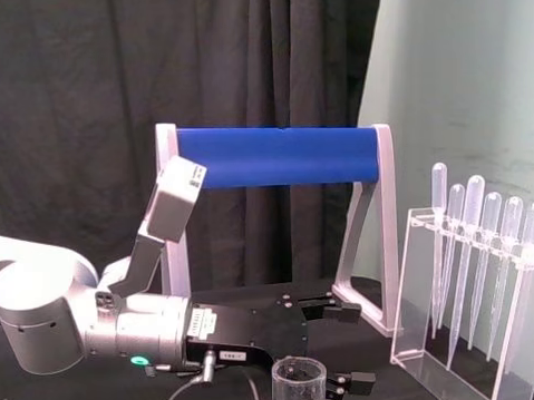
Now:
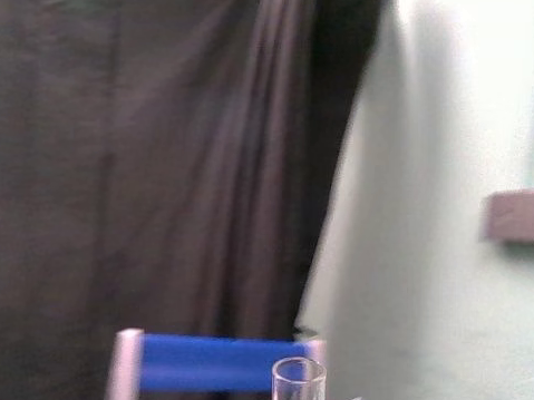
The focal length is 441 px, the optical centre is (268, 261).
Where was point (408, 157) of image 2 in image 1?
out of view
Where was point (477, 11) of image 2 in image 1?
out of view
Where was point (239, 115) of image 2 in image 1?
out of view
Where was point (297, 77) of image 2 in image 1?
out of view
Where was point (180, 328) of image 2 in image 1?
hidden
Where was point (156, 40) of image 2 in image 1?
out of view
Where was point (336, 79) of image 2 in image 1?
out of view
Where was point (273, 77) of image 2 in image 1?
out of view
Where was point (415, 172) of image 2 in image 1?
out of view
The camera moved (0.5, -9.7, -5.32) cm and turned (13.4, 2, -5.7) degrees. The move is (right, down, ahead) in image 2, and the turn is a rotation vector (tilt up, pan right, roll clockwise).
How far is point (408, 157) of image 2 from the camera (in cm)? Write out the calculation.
In image 1: out of view, so can't triangulate
Depth: about 113.2 cm
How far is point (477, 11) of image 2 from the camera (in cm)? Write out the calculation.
In image 1: out of view, so can't triangulate
Depth: about 92.5 cm
